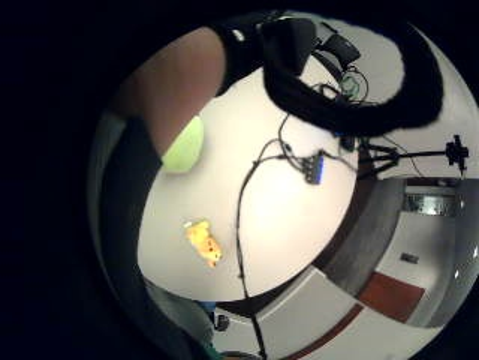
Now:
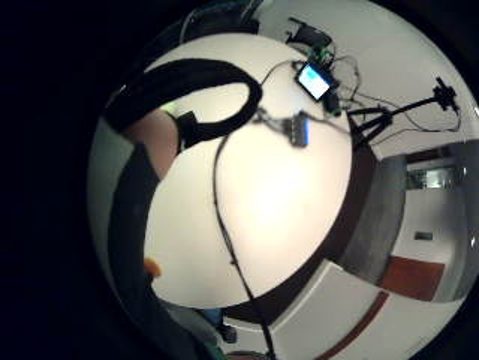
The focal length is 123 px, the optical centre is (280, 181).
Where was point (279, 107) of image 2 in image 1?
[302, 144]
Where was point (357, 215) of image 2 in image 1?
[348, 228]
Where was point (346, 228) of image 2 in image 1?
[336, 239]
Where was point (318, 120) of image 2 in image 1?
[333, 157]
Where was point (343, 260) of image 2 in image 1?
[328, 268]
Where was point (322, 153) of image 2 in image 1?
[330, 190]
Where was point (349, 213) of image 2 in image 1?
[342, 226]
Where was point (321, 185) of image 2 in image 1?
[323, 216]
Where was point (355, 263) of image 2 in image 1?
[339, 273]
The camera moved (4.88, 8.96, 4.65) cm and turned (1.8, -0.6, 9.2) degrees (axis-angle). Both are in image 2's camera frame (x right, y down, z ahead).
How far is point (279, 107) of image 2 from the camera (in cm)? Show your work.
Match in image 1: (302, 144)
Lens distortion: too large to triangulate
Estimated depth ≈ 29.2 cm
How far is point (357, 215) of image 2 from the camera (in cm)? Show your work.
Match in image 1: (348, 228)
Lens distortion: too large to triangulate
Estimated depth ≈ 133.9 cm
